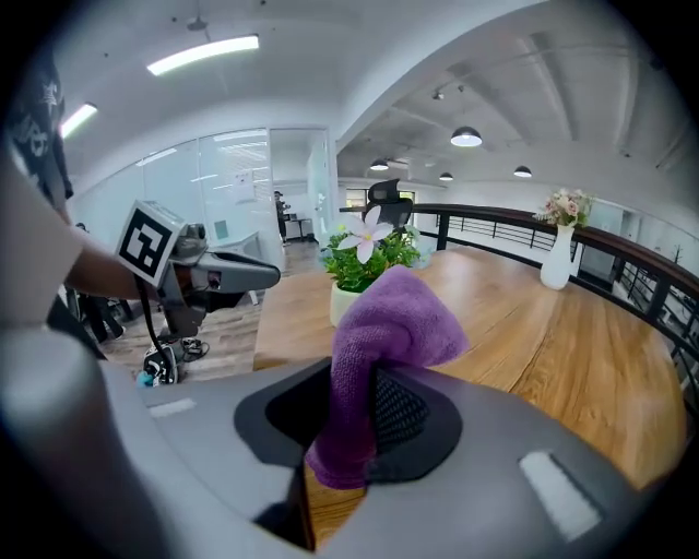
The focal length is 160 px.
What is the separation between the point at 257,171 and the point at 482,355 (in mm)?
3009

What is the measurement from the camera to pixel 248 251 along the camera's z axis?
2375 mm

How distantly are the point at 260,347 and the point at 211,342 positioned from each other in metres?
1.540

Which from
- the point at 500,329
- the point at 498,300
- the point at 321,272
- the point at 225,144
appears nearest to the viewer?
the point at 500,329

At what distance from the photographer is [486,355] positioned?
0.197 m

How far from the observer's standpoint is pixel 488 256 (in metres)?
0.635

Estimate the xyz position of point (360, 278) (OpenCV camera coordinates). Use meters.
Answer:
(0.014, 0.003, 0.249)

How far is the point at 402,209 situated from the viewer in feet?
3.368

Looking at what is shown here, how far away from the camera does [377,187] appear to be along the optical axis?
3.877 ft

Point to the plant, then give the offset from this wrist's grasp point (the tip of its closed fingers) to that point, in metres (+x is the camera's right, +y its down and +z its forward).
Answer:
[366,269], offset (0.029, -0.065, 0.138)

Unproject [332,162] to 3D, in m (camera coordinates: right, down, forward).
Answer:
(-0.322, -1.924, 2.428)

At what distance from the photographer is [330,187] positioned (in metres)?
2.578

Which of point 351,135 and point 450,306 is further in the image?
point 351,135

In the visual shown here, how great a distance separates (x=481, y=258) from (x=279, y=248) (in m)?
2.660

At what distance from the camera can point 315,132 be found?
2218 mm

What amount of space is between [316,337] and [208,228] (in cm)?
291.2

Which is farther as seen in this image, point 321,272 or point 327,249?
point 321,272

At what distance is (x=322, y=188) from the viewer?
2.780 m
